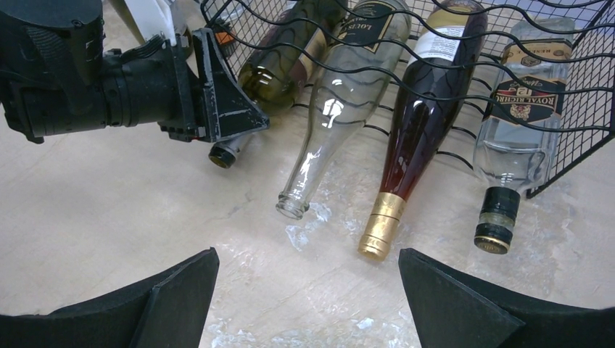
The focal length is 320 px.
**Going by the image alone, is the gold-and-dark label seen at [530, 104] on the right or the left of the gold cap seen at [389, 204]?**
Right.

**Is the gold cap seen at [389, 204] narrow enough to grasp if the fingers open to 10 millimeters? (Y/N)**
N.

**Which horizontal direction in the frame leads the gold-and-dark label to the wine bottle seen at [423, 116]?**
Left.

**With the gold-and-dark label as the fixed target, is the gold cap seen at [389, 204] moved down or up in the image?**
Up.

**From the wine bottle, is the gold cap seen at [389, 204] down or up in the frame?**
Down.

